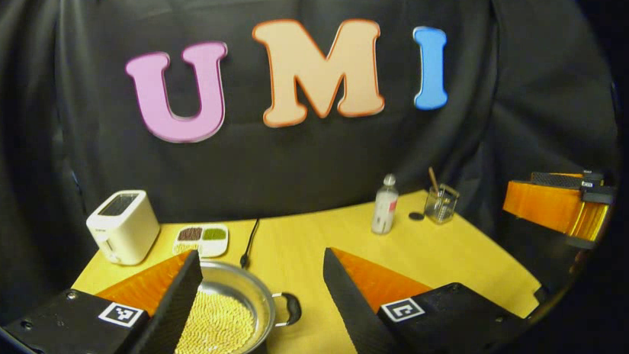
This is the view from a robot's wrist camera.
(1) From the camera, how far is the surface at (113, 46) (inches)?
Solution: ~16.2 in
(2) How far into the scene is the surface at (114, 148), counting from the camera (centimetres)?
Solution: ~54.4 cm
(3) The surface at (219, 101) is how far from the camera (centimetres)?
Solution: ~56.1 cm
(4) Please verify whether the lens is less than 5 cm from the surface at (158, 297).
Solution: nope
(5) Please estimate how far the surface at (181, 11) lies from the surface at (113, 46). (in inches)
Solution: ~9.4 in
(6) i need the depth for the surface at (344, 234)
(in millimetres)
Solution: ~686 mm
